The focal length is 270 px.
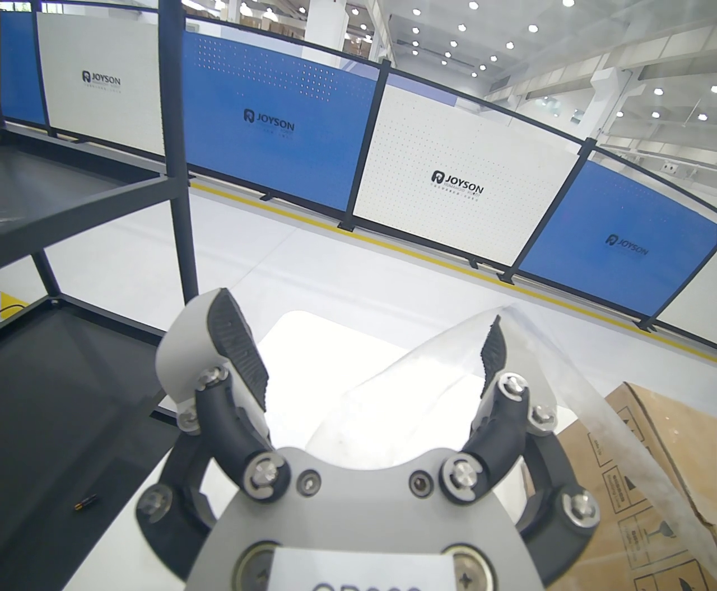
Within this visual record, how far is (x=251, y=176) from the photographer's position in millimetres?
2136

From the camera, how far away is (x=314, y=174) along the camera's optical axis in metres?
2.067

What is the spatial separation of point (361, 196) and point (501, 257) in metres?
1.282

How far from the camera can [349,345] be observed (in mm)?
393

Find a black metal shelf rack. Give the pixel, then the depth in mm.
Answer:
[173, 168], 345 mm

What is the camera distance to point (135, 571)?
0.166 metres

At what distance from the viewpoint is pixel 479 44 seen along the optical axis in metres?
5.872

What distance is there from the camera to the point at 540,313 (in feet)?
6.559

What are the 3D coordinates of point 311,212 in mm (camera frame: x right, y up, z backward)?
(-475, 729, -2335)

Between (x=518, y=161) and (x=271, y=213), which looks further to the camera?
(x=271, y=213)

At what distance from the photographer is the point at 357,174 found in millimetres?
2023

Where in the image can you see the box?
[660,446]

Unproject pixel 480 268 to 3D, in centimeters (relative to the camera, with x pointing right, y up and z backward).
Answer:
(100.5, 23.8, -235.4)

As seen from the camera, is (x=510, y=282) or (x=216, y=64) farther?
(x=510, y=282)

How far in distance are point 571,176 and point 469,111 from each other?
868 millimetres

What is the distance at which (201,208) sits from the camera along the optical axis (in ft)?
6.206

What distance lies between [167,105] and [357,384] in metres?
0.411

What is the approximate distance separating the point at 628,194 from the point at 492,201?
3.241 feet

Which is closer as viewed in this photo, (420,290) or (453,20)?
(420,290)
